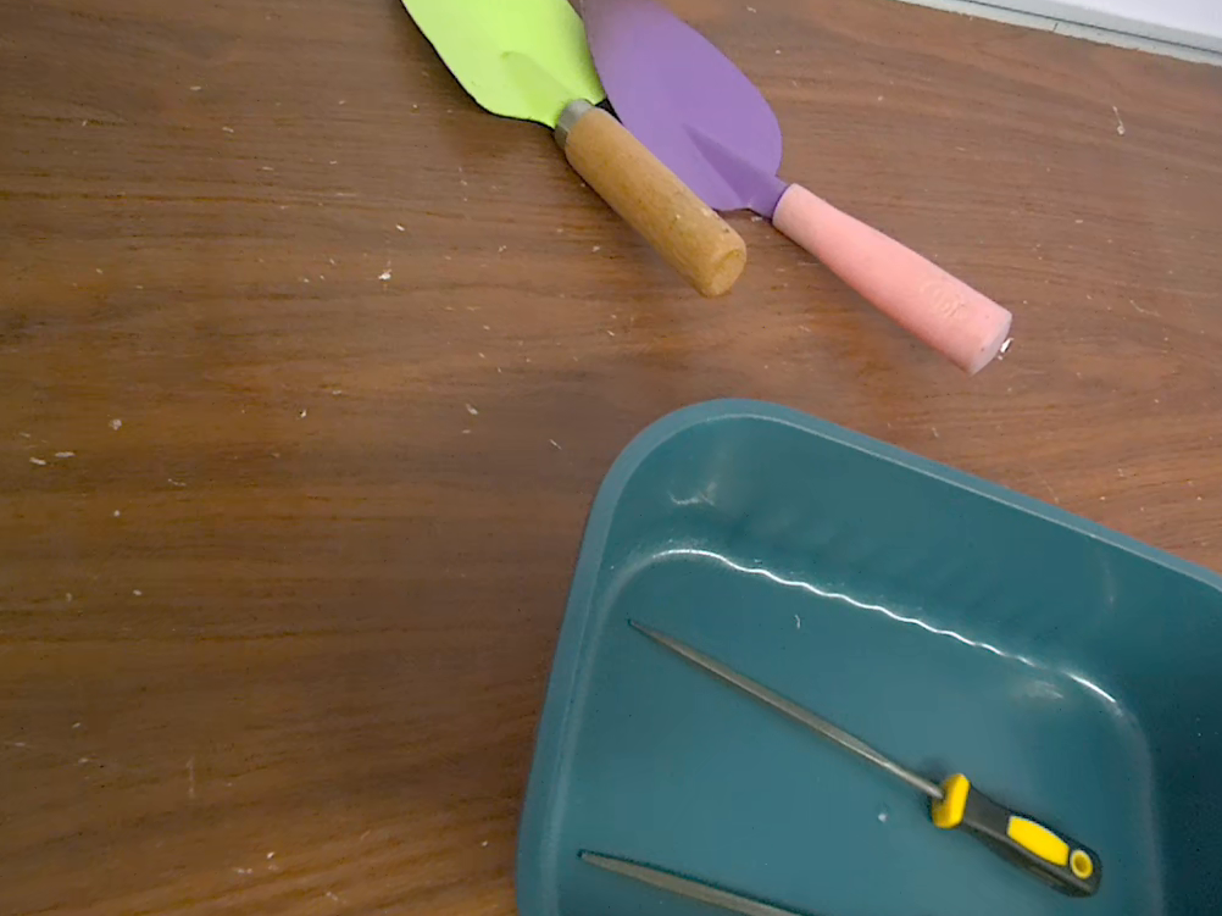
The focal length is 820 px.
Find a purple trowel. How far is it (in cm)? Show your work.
Location: (688, 104)
Edges: (580, 7), (979, 367)
Apparent span = sqrt((979 - 580)^2 + (367 - 7)^2) = 537 px
Actual span: about 20.9 cm
Distance from the camera = focal length * actual span / apparent span = 820 * 20.9 / 537 = 31.9 cm
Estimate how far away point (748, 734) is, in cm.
26.3
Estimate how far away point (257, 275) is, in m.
0.262
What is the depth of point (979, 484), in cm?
24.9
